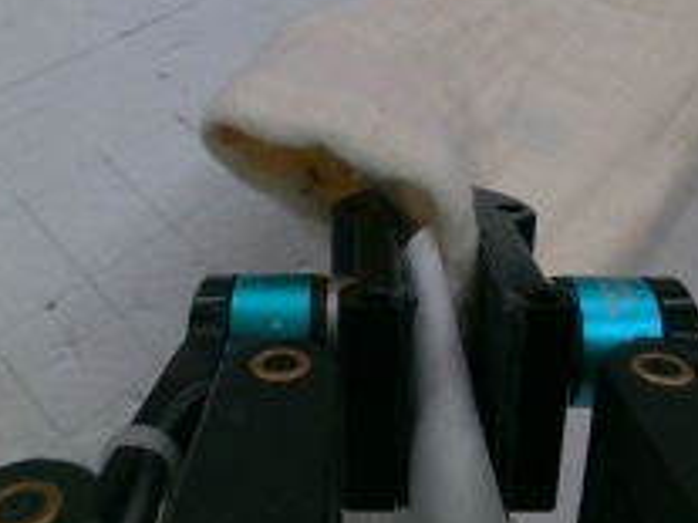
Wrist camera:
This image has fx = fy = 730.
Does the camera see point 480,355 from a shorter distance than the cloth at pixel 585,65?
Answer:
Yep.
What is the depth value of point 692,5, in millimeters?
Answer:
Approx. 204 mm.
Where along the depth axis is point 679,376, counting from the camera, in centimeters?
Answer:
Approx. 7.1 cm.
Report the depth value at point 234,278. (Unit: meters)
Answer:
Approx. 0.087 m.
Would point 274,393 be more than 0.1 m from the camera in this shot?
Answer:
Nope.
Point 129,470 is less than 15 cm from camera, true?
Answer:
Yep.
